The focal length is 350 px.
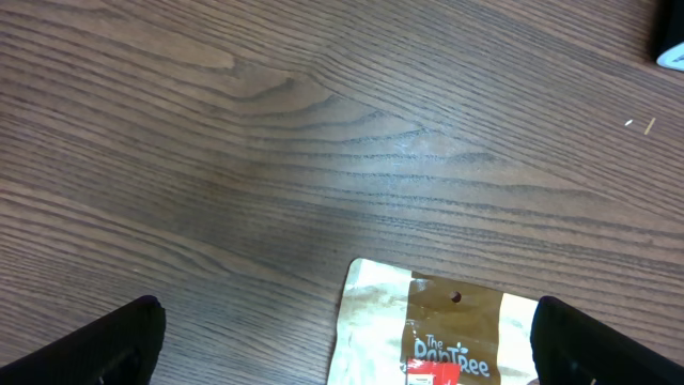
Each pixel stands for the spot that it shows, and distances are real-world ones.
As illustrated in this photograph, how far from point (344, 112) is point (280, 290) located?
13.0 cm

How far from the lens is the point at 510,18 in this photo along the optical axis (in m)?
0.242

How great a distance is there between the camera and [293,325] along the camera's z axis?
24.3 centimetres

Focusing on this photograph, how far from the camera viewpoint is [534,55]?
0.245 metres

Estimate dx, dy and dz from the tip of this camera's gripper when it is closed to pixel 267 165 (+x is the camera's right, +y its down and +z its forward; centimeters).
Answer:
(-5.1, -5.3, 13.9)

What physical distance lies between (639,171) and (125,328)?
0.328 meters

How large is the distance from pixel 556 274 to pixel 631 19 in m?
0.193

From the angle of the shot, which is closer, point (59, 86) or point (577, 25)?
point (59, 86)

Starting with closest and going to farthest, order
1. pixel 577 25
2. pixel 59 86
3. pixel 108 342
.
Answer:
pixel 108 342
pixel 59 86
pixel 577 25

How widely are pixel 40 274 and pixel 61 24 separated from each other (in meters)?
0.163

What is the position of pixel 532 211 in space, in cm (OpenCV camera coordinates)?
(13.8, 1.3, 25.3)

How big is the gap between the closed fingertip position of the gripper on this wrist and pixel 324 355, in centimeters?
17.2

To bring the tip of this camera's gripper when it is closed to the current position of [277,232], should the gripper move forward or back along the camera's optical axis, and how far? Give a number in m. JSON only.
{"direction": "forward", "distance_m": 0.143}

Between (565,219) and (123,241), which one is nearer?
(123,241)

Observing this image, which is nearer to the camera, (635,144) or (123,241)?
(123,241)

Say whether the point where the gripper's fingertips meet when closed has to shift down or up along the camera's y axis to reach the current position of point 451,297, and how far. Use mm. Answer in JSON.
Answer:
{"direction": "down", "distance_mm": 41}

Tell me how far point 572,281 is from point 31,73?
15.74 inches

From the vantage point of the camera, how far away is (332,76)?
0.234 metres

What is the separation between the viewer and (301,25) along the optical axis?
23.1 centimetres

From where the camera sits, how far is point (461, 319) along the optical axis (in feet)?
0.813

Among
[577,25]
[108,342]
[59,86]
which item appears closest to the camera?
[108,342]

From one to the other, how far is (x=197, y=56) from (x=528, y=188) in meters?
0.248

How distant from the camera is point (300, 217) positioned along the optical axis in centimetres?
23.9

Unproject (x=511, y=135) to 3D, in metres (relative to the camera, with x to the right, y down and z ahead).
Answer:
(0.120, -0.042, 0.247)

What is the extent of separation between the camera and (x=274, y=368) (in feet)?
0.801

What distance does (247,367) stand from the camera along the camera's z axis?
0.242 m

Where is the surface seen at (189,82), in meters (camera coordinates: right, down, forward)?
(-0.102, -0.073, 0.227)
